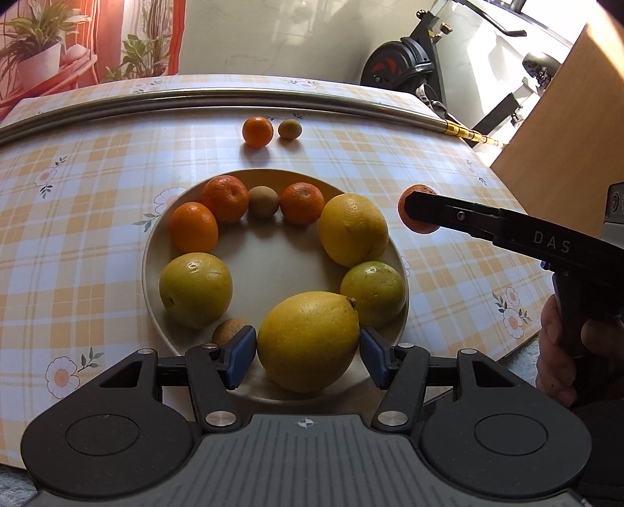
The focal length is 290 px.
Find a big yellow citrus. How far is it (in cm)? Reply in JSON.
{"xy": [353, 229], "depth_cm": 20.7}
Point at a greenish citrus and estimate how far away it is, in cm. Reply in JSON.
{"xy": [373, 293], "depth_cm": 19.0}
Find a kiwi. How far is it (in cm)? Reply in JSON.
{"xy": [263, 202], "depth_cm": 23.6}
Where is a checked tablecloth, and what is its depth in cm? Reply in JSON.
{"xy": [78, 218], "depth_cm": 20.3}
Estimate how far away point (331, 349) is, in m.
0.125
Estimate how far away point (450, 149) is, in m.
0.465
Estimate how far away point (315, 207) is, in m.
0.239
